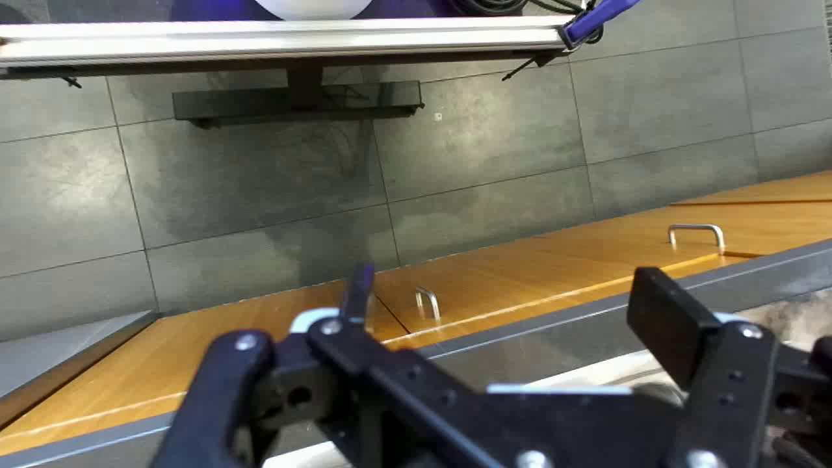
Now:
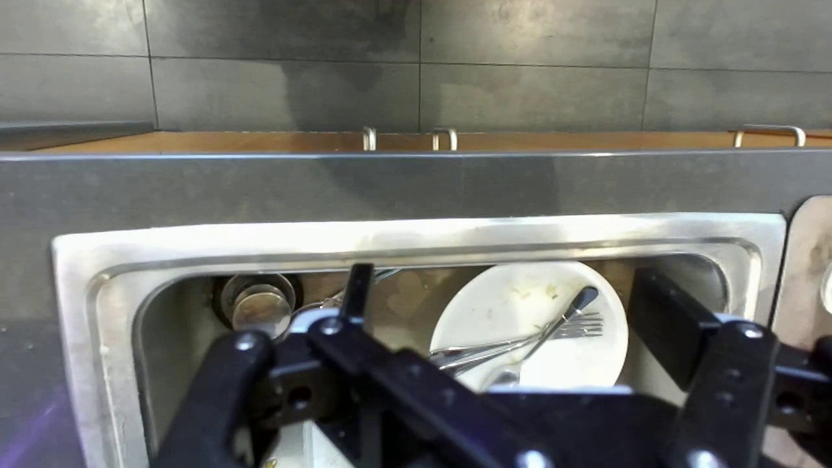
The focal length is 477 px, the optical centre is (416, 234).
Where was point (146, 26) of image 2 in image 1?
[139, 224]
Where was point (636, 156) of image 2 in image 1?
[582, 320]
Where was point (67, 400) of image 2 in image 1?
out of view
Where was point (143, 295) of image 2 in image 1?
out of view
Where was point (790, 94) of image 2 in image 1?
[713, 160]
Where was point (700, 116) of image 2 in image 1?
[642, 194]
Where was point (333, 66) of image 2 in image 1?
[311, 222]
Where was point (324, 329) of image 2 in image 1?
on the gripper
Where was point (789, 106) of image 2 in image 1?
[715, 169]
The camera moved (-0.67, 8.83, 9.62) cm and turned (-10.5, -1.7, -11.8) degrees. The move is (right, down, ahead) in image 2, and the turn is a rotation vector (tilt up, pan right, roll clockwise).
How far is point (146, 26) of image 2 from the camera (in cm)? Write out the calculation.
Same point in image 1: (139, 224)
Lens distortion: small
Corrected for the turn = (139, 224) rotated by (10.5, 1.7, 11.8) degrees = (166, 80)
Shift in y = 80 − 26 = 54 px
Pixels from centre = 80 − 234 = -154 px
Depth = (focal length × move down − pixels from centre × move ahead) ÷ shift = (477 × 8.83 − (-154) × 9.62) ÷ 54 = (4211.91 − (-1481.48)) ÷ 54 = 5693.39 ÷ 54 = 105.4 cm
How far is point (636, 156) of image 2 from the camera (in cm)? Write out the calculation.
Same point in image 1: (582, 320)
Lens distortion: small
Corrected for the turn = (582, 320) rotated by (10.5, 1.7, 11.8) degrees = (582, 266)
Shift in y = 266 − 156 = 110 px
Pixels from centre = 266 − 234 = 32 px
Depth = (focal length × move down − pixels from centre × move ahead) ÷ shift = (477 × 8.83 − 32 × 9.62) ÷ 110 = (4211.91 − 307.84) ÷ 110 = 3904.07 ÷ 110 = 35.5 cm
